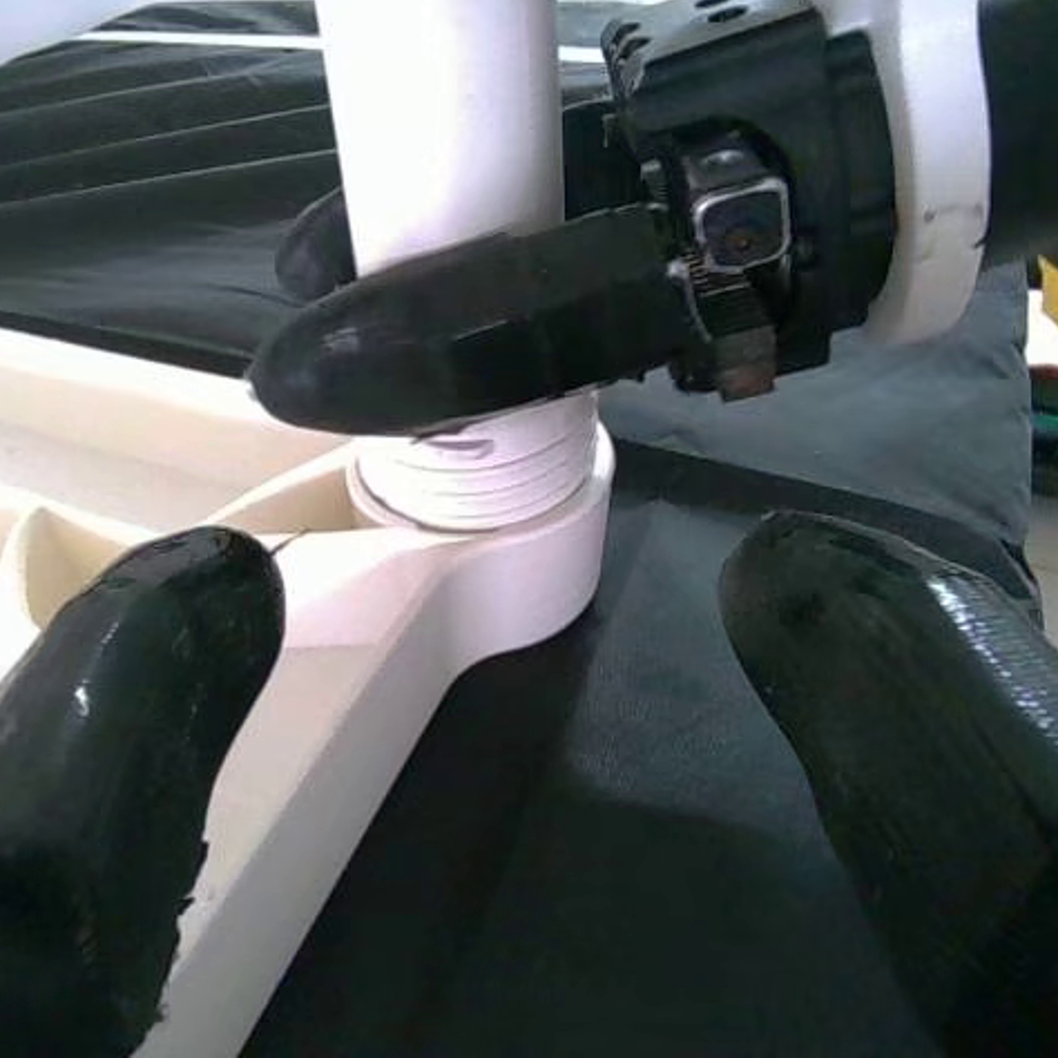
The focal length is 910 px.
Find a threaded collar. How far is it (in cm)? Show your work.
Pixel: (478, 492)
Opposite edges: (361, 499), (595, 450)
Apparent size = sqrt((595 - 361)**2 + (499 - 450)**2) = 239 px
Physical size ~ 5.3 cm
Distance from the camera = focal length * physical size / apparent size = 910 * 5.3 / 239 = 20.2 cm
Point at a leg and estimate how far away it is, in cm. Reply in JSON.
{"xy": [436, 119], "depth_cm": 13.5}
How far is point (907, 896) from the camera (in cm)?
6.9
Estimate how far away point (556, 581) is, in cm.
21.0
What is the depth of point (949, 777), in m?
0.064
